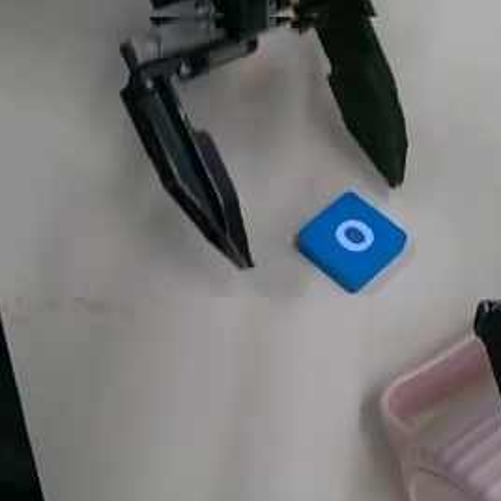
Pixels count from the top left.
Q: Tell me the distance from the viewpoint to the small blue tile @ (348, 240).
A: 0.279 m
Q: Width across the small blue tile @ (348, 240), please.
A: 0.032 m
